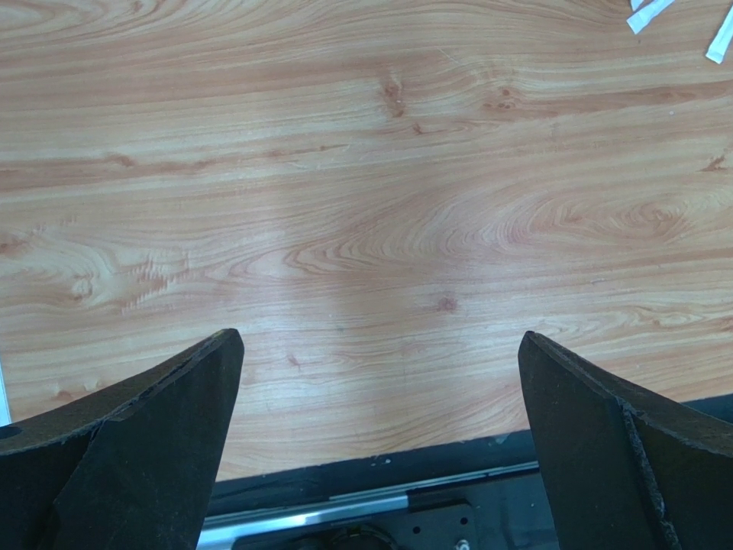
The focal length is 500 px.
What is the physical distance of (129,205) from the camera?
381 millimetres

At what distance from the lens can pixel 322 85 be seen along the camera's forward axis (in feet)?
1.270

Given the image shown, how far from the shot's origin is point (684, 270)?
0.419 m

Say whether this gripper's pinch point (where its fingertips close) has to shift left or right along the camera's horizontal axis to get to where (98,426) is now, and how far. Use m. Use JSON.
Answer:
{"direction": "left", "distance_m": 0.046}

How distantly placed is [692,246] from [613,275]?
7.7 cm

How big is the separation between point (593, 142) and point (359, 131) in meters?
0.195

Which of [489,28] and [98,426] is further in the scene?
[489,28]

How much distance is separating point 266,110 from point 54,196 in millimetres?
171

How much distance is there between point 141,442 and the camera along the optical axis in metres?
0.089

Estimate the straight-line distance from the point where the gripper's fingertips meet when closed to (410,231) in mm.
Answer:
258

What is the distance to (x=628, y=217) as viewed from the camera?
0.412m

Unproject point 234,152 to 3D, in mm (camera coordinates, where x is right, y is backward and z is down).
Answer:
(-101, -385, -94)

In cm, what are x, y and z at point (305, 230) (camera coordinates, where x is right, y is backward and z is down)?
(-4.7, -39.3, -3.5)

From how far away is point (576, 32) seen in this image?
15.73 inches

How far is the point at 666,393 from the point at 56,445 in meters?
0.478

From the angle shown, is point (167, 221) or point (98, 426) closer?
point (98, 426)

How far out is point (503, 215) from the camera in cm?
40.4

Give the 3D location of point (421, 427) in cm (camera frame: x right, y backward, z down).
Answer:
(4.6, -41.0, 12.7)

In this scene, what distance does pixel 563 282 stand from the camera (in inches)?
16.20

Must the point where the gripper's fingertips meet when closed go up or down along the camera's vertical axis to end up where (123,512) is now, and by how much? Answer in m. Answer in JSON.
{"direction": "down", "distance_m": 0.019}

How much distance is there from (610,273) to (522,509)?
0.705 ft

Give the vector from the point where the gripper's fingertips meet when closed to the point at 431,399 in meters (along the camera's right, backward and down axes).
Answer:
(0.050, -0.260, 0.082)

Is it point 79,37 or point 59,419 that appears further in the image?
point 79,37

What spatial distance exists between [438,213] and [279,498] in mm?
271

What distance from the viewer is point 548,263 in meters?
0.410
